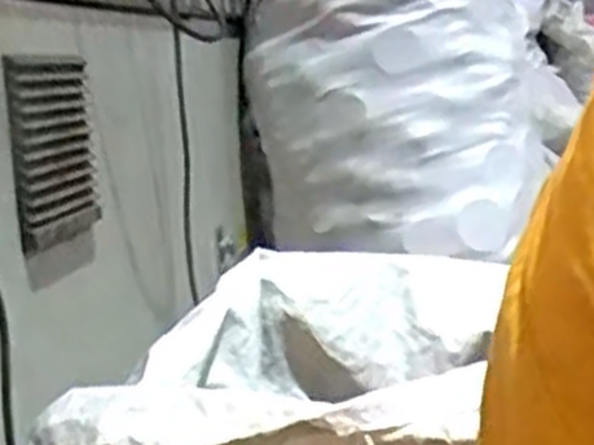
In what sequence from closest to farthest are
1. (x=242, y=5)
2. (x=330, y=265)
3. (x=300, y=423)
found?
(x=300, y=423) → (x=330, y=265) → (x=242, y=5)

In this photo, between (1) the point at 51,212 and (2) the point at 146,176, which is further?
(2) the point at 146,176

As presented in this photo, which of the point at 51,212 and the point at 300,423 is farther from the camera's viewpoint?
the point at 51,212

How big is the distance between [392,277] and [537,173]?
75.8 cm

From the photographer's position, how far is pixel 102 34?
3.090ft

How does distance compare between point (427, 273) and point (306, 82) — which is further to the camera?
point (306, 82)

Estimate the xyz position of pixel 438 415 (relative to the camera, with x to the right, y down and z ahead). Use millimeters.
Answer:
(55, 76, 399)

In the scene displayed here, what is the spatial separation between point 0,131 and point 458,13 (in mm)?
756

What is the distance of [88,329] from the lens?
1017mm

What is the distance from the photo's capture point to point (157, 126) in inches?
42.35

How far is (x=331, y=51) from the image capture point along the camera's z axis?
4.345 ft

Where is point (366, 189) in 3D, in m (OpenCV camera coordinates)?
(0.094, -0.044, 1.371)

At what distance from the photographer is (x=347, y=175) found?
4.553 ft

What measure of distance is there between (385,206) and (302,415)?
0.963m

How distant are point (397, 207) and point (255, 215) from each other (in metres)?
0.348

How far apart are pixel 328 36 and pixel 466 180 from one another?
26.3cm

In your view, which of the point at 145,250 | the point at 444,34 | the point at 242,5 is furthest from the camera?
the point at 242,5

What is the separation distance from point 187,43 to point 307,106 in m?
0.269

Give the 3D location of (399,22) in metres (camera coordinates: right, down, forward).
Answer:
(0.133, -0.259, 1.316)

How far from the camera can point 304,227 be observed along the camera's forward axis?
4.543 ft

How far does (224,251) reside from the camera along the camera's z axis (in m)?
1.361

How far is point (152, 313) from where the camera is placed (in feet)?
3.683

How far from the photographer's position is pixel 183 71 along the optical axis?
1122 mm
